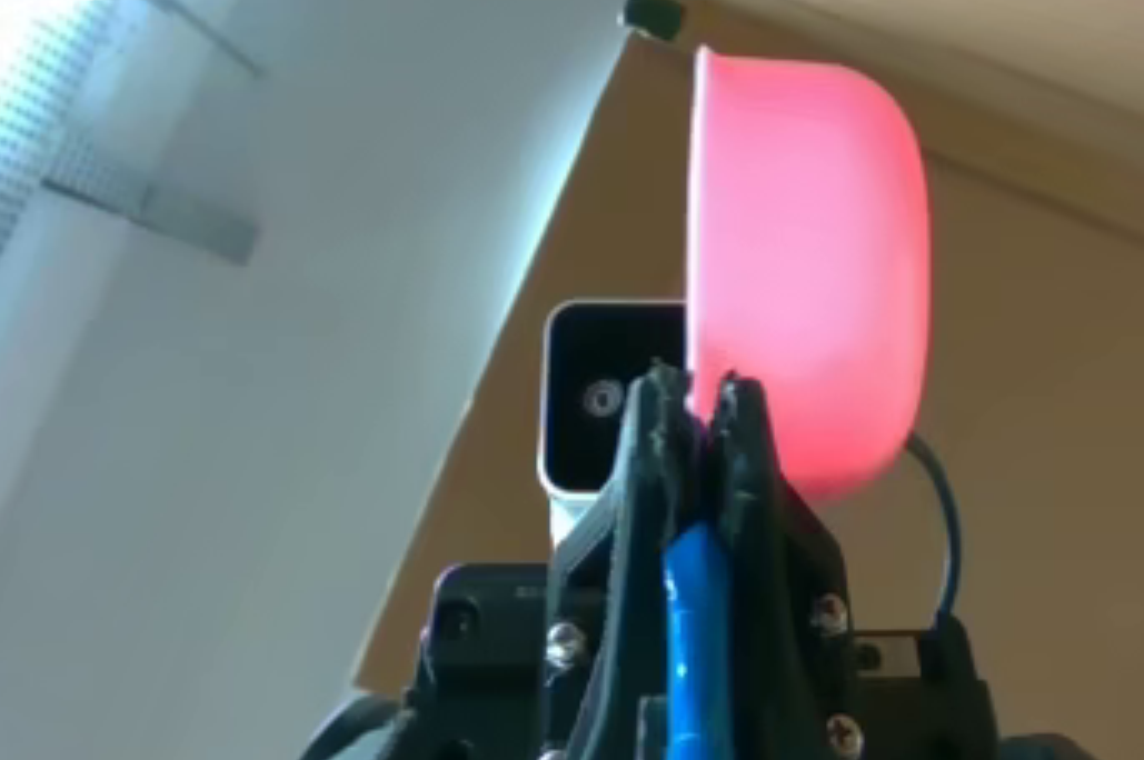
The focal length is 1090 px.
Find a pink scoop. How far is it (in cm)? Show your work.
Location: (805, 148)
Endpoints: (808, 65), (808, 498)
Apparent span = 498 − 65 = 433 px
Real span ≈ 6.4 cm
Depth = focal length × real span ÷ apparent span = 1090 × 6.4 ÷ 433 = 16.1 cm
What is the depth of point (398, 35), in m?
2.417
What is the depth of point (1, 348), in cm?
204.6
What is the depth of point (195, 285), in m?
2.348
